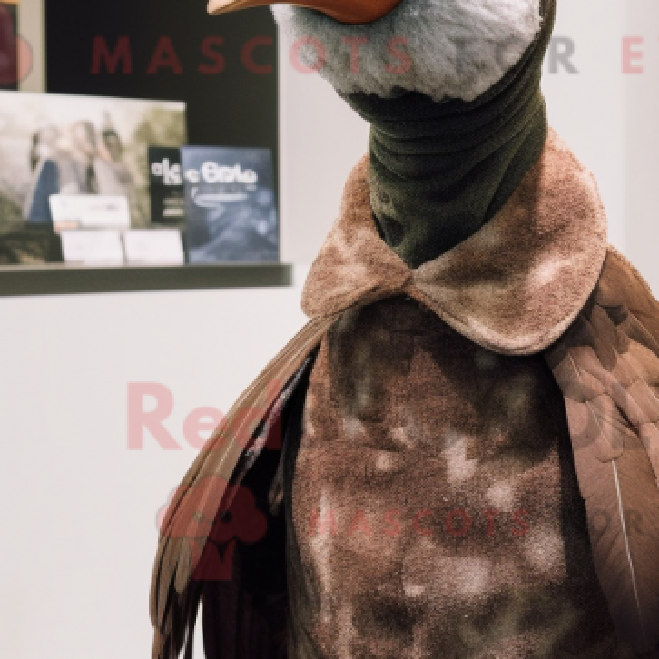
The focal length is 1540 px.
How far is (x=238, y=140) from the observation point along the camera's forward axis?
2.82 m

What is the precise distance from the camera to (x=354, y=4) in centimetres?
104

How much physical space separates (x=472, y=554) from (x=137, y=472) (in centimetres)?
125

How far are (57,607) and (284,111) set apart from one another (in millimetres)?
1020

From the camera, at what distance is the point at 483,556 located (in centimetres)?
113

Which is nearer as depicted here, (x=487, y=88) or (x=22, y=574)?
(x=487, y=88)

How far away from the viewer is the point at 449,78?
3.53ft

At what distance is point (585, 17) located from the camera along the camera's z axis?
269 cm

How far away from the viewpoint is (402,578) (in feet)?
3.77

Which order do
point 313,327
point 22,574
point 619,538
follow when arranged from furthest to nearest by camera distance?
point 22,574 → point 313,327 → point 619,538

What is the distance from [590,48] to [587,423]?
1.69 meters

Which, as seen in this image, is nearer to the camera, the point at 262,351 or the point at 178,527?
the point at 178,527

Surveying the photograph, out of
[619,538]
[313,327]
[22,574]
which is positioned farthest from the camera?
[22,574]

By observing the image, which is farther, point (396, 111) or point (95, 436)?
point (95, 436)

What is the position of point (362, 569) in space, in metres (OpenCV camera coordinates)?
(0.02, 0.18, 1.17)

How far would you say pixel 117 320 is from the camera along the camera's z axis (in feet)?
7.47

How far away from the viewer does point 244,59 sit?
2831 mm

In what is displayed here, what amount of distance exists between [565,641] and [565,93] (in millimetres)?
1704

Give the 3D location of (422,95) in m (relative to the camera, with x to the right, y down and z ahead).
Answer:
(0.07, -0.16, 1.10)

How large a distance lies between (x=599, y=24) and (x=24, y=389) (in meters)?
1.21

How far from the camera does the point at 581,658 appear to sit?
44.8 inches

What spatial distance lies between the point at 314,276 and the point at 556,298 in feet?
0.68

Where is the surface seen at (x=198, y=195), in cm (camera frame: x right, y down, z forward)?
(-21, -22, 254)
